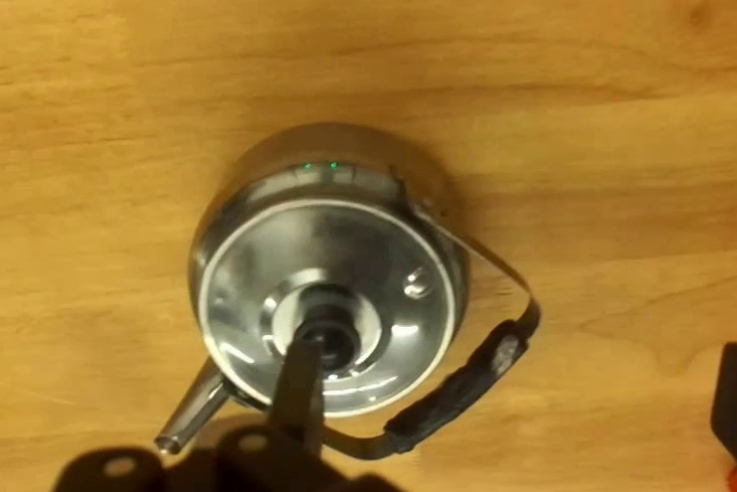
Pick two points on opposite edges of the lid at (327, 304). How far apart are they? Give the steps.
True size ≈ 9.5 cm
Opposite edges: (200, 279), (455, 330)
Apparent size = √((455 − 200)² + (330 − 279)²) = 260 px
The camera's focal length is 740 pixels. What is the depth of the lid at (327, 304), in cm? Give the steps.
Depth = focal length × true size / apparent size = 740 × 9.5 / 260 = 27.0 cm
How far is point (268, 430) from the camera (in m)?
0.118
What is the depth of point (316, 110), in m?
0.314
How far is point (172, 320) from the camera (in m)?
0.363
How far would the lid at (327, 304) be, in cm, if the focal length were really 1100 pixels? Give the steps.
Depth = focal length × true size / apparent size = 1100 × 9.5 / 260 = 40.2 cm
